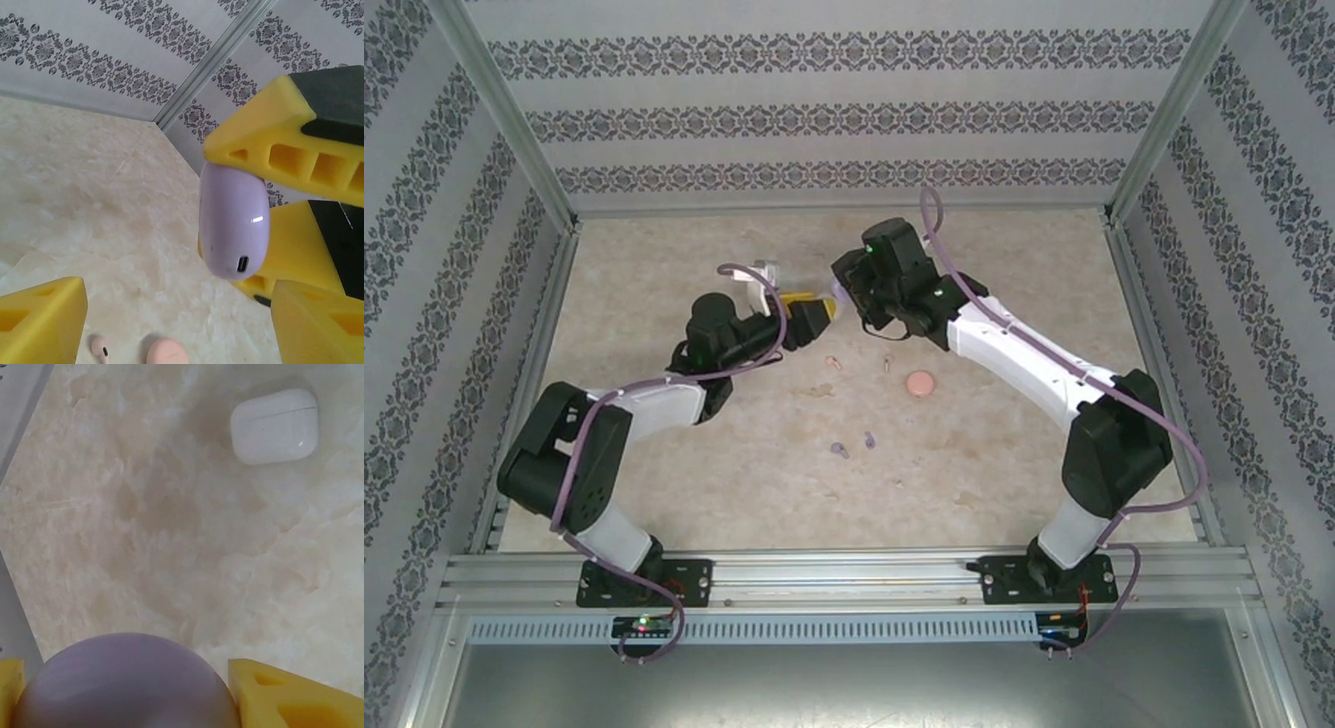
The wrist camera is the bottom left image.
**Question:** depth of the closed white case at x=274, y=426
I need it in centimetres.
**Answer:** 25.8 centimetres

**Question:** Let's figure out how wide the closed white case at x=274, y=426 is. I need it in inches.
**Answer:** 2.3 inches

